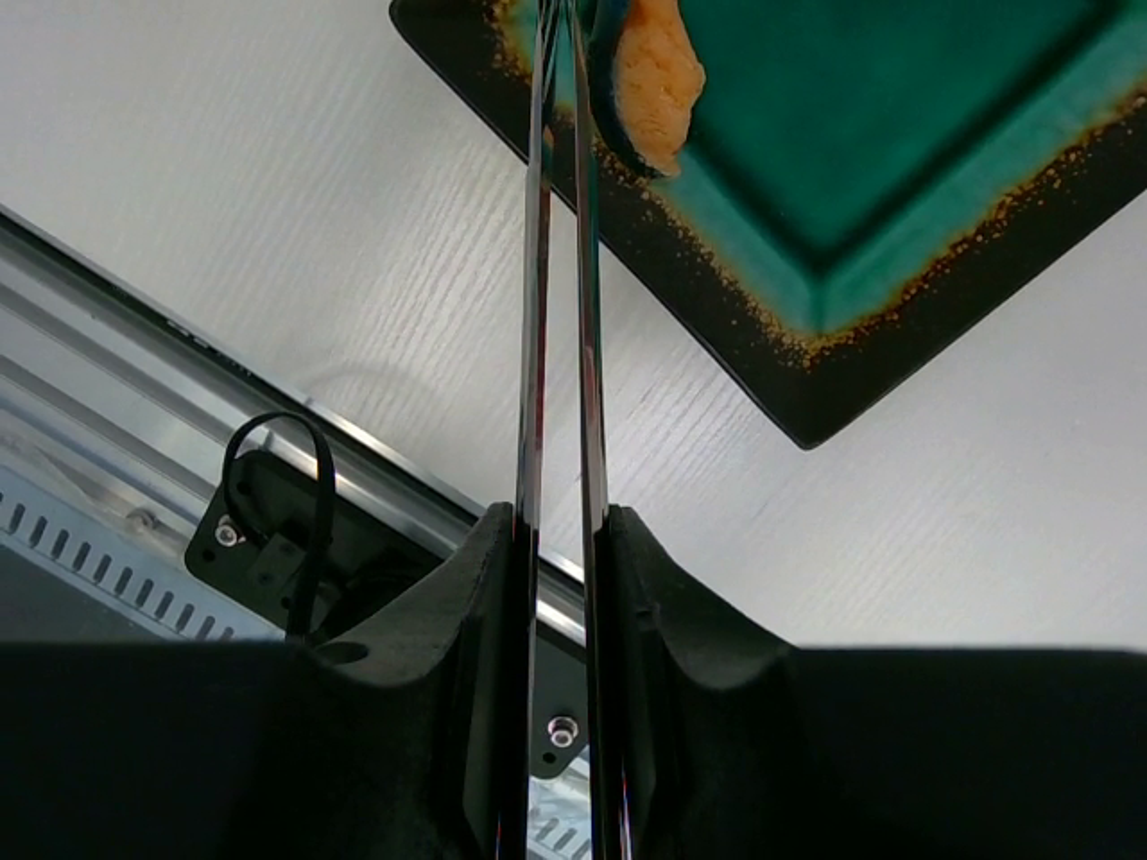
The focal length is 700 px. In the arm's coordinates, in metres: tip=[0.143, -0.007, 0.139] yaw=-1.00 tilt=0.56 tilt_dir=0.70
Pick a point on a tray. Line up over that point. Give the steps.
Tray: at (807, 386)
Going straight down, the gripper lands at: (598, 383)
Offset right in the picture ≈ 0.076 m
Offset up in the picture ≈ 0.006 m
Picture right, in the arm's axes = (cos(yaw), sin(yaw)) = (cos(-1.00), sin(-1.00)) = (0.540, -0.841)
Picture up, in the arm's axes = (-sin(yaw), cos(yaw)) = (0.841, 0.540)
Move = offset right × picture right + offset up × picture up = 0.076 × (0.540, -0.841) + 0.006 × (0.841, 0.540) = (0.046, -0.061) m
New position = tip + move = (0.143, -0.007) + (0.046, -0.061) = (0.189, -0.068) m
Distance to move = √(0.046² + (-0.061)²) = 0.076 m
Lined up before the move (within 0.02 m)? 0.076 ≥ 0.02, so no
